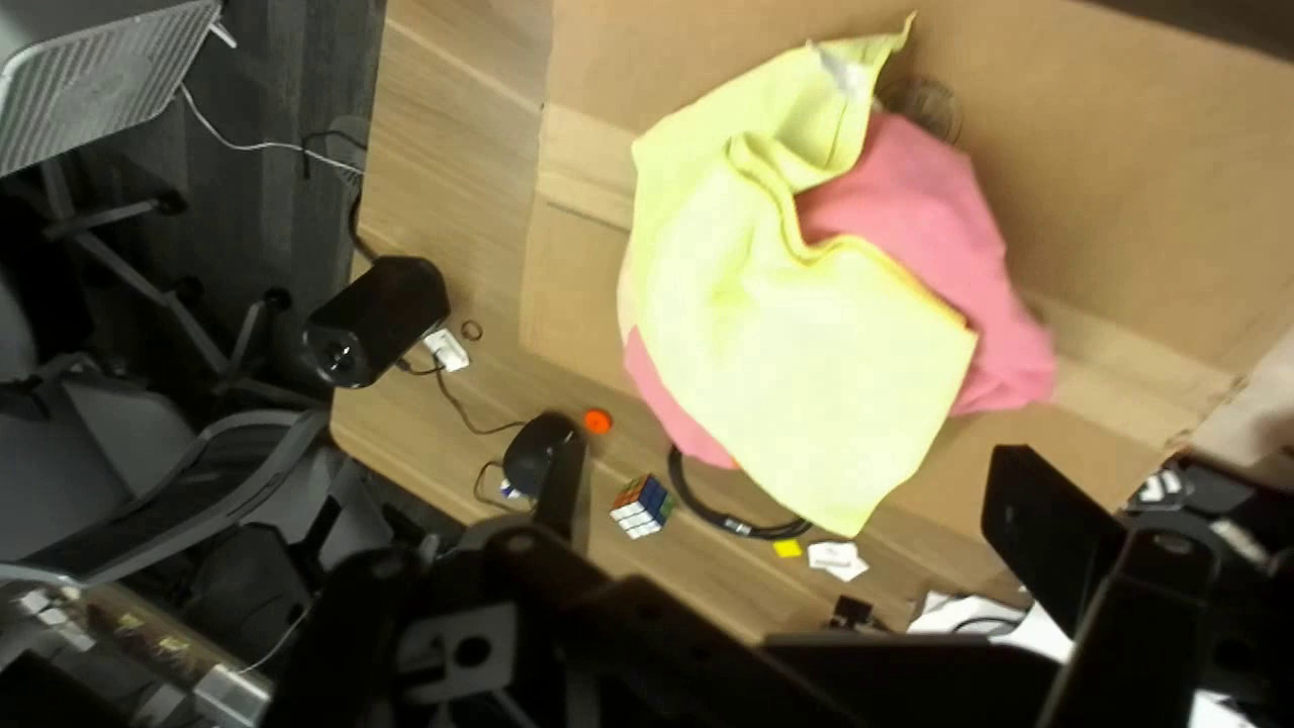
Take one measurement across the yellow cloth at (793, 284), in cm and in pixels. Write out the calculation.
Actual size ≈ 28.7 cm
Opposite edges: (747, 73), (849, 535)
Size in pixels = √((849 - 747)² + (535 - 73)²) = 473 px
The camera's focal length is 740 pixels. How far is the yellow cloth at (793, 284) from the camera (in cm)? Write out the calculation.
Distance from the camera = focal length · actual size / size in pixels = 740 · 28.7 / 473 = 44.9 cm
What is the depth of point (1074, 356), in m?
0.461
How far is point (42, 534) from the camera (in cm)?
217.9
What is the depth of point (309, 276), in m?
2.293
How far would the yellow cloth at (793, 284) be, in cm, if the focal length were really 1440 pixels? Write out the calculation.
Distance from the camera = focal length · actual size / size in pixels = 1440 · 28.7 / 473 = 87.4 cm
